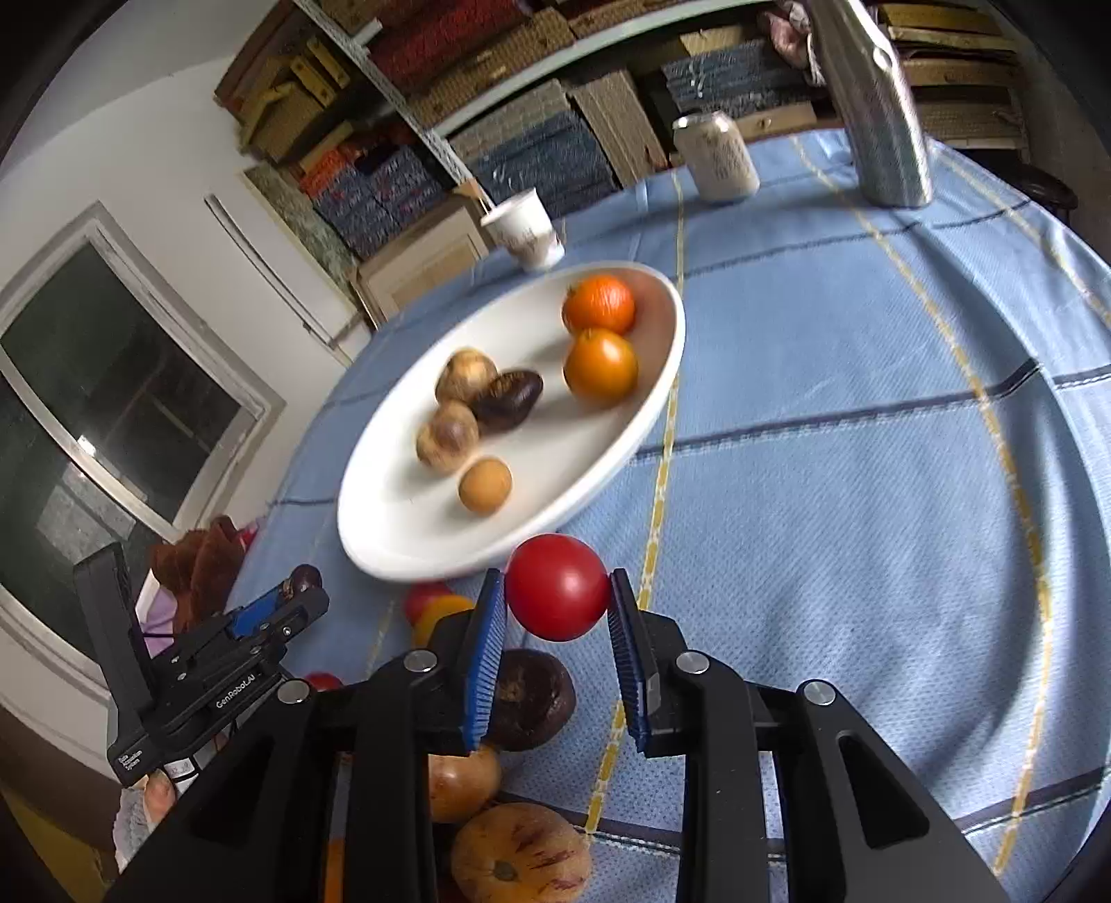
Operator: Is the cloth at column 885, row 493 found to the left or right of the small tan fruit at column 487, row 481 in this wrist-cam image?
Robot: right
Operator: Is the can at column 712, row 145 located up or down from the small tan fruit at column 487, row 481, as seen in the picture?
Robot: up
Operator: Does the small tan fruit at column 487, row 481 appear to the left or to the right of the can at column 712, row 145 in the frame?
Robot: left
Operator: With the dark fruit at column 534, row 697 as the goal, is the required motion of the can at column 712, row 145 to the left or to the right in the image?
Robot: left
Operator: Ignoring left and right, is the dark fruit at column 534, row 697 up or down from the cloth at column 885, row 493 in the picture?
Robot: down
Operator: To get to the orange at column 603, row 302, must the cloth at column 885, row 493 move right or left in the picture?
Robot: left
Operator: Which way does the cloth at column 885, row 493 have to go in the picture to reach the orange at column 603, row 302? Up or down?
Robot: up
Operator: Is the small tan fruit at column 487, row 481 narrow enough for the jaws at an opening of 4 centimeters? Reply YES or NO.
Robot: YES.
